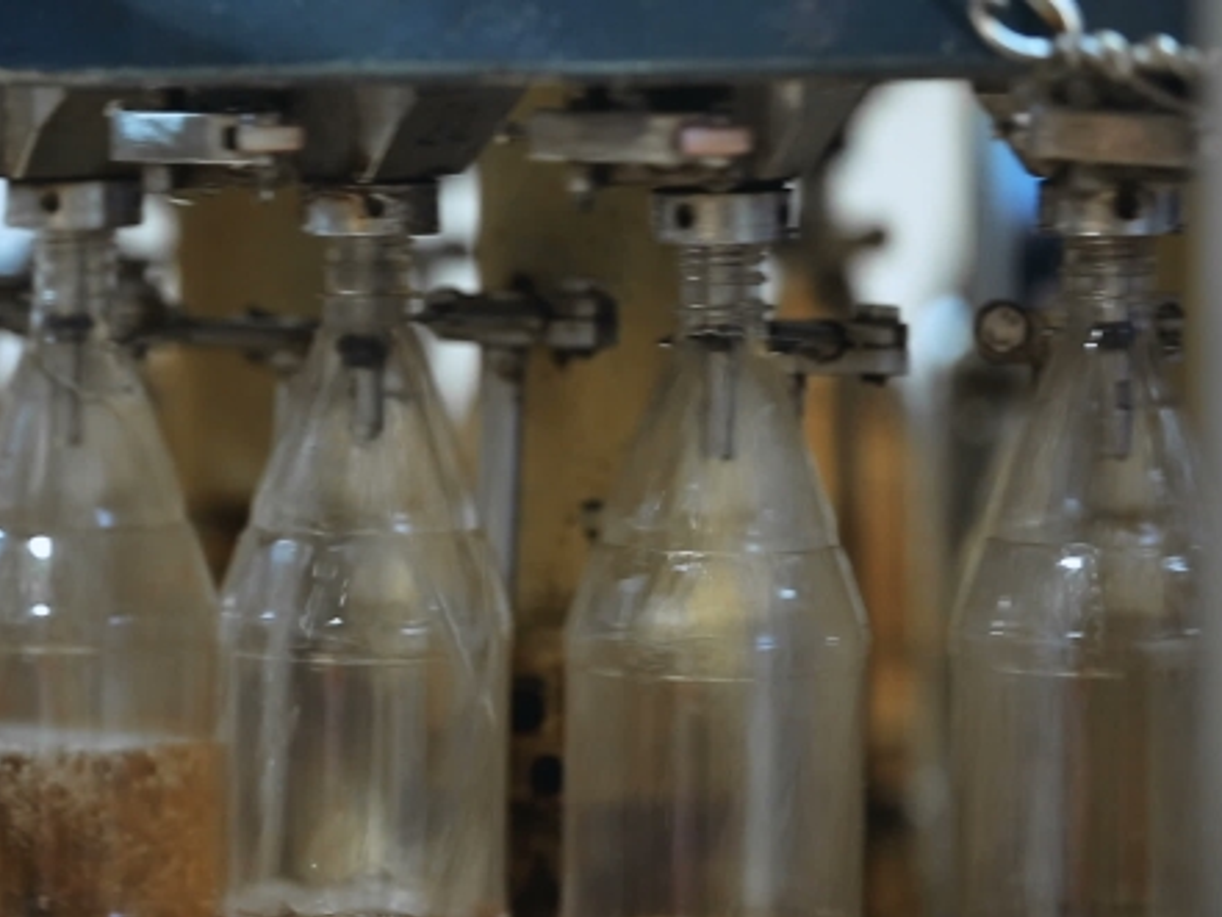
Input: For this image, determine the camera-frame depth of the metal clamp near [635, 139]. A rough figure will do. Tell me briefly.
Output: Approximately 1.1 meters.
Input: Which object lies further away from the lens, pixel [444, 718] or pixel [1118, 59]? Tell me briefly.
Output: Pixel [444, 718] sits farther back.
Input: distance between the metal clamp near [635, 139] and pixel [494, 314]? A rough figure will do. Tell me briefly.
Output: Approximately 0.2 meters.
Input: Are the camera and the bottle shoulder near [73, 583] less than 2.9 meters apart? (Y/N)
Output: Y
